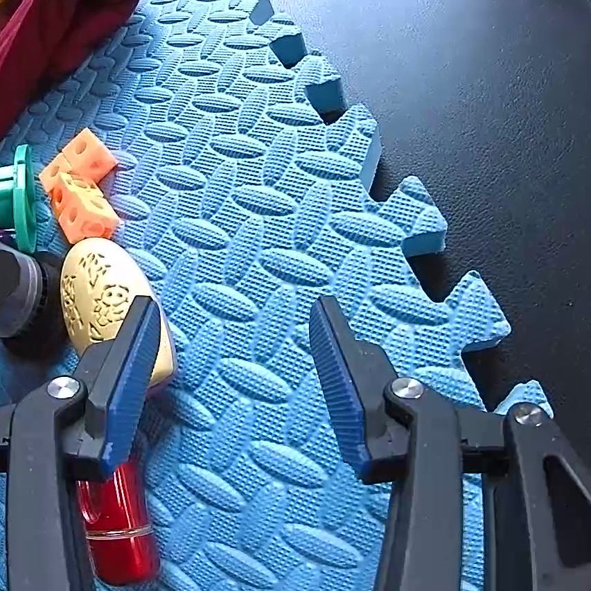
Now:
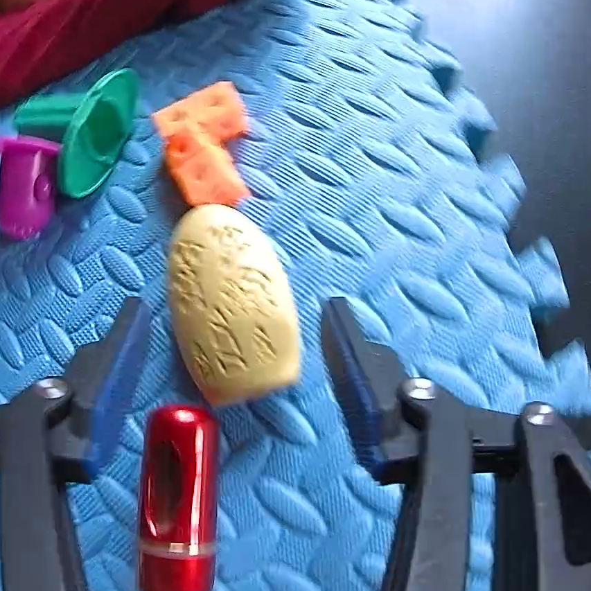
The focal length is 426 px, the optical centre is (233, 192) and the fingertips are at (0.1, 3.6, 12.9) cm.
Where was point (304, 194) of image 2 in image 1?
[169, 205]
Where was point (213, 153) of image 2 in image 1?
[79, 195]
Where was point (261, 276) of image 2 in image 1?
[122, 289]
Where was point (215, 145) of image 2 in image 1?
[84, 186]
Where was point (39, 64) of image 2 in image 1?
out of view
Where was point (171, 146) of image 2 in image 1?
[53, 199]
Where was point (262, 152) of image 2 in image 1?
[132, 178]
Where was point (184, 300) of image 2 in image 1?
[71, 324]
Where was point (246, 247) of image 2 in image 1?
[107, 268]
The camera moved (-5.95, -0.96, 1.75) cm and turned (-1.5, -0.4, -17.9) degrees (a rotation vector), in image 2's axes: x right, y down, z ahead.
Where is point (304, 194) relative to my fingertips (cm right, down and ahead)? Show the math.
In image 1: (169, 205)
Lens distortion: small
With the camera's turn undone = (169, 205) rotated by (1.5, 0.4, 17.9) degrees = (173, 174)
Shift in x = 173 - 304 = -131 px
Pixels from centre = 173 - 233 = -60 px
Depth = (focal length * move right - pixels from centre * move ahead) / shift = (426 * (-5.95) - (-60) * 1.75) / (-131) = (-2534.7 - (-105)) / (-131) = -2429.7 / (-131) = 18.5 cm
Right of the camera = (x - centre x) * depth / focal length = (304 - 233) * 18.5 / 426 = 3.1 cm
Down from the camera = (y - centre y) * depth / focal length = (194 - 192) * 18.5 / 426 = 0.1 cm
Offset = (right, down, depth) - fingertips = (3.1, 0.1, 18.5) - (0.1, 3.6, 12.9) = (3.0, -3.5, 5.6) cm
Between the fingers? no
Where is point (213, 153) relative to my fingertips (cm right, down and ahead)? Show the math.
In image 1: (79, 195)
Lens distortion: small
With the camera's turn undone = (79, 195) rotated by (1.5, 0.4, 17.9) degrees = (90, 137)
Shift in x = 90 - 213 = -123 px
Pixels from centre = 90 - 233 = -143 px
Depth = (focal length * move right - pixels from centre * move ahead) / shift = (426 * (-5.95) - (-143) * 1.75) / (-123) = (-2534.7 - (-250.25)) / (-123) = -2284.45 / (-123) = 18.6 cm
Right of the camera = (x - centre x) * depth / focal length = (213 - 233) * 18.6 / 426 = -0.9 cm
Down from the camera = (y - centre y) * depth / focal length = (153 - 192) * 18.6 / 426 = -1.7 cm
Offset = (right, down, depth) - fingertips = (-0.9, -1.7, 18.6) - (0.1, 3.6, 12.9) = (-1.0, -5.3, 5.7) cm
Between the fingers? no
